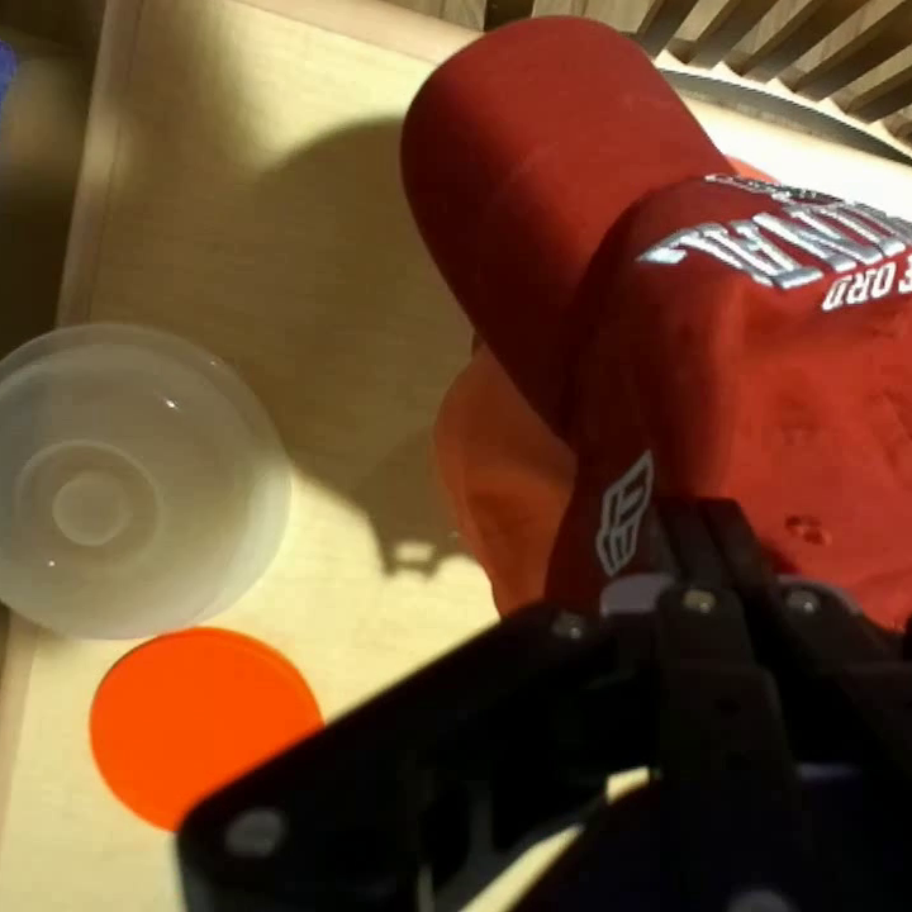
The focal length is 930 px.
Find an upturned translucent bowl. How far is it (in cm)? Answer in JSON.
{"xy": [117, 481], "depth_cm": 52.4}
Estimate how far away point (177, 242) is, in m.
0.554
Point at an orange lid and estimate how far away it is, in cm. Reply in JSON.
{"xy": [203, 723], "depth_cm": 61.3}
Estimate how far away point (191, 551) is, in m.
0.543
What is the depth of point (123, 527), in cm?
53.2
